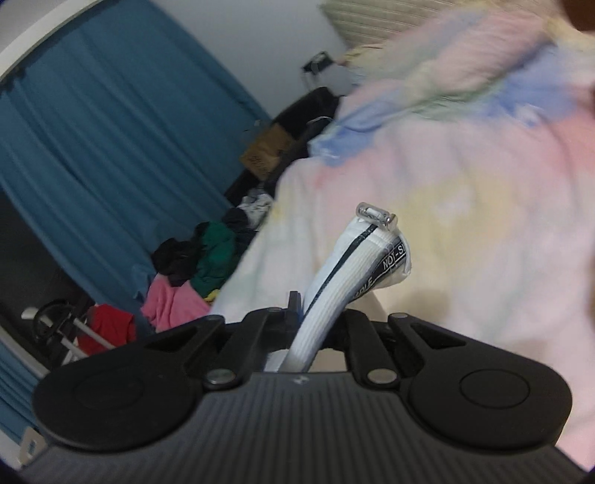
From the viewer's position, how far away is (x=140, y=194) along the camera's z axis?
1.446 m

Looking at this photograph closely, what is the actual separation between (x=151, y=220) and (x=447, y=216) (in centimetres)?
159.6

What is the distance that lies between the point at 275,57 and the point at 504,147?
59.14 inches

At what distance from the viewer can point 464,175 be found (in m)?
0.361

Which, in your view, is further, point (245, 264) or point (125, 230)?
point (125, 230)

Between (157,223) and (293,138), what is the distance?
969 mm

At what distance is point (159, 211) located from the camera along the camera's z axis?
4.963 ft

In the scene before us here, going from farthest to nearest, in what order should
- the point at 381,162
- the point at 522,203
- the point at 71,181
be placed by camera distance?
the point at 71,181
the point at 381,162
the point at 522,203

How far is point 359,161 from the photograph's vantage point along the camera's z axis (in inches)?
24.28

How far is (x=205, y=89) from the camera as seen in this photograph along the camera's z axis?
1651 millimetres

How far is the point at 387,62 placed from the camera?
32.81 inches

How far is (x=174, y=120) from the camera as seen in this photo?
1544 millimetres

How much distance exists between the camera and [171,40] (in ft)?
4.822

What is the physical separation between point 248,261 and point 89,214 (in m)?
1.266

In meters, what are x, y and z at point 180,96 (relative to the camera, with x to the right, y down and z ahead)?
(-0.809, -0.899, 1.553)

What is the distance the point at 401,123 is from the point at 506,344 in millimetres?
513

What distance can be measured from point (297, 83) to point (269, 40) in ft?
1.063

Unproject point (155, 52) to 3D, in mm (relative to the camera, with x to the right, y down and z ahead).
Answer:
(-1013, -1236, 1415)

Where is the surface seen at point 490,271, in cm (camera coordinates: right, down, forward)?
(20.3, 4.2, 25.2)

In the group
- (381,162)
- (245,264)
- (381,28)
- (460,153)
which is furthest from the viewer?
(381,28)

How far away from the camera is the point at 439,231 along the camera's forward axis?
0.343m
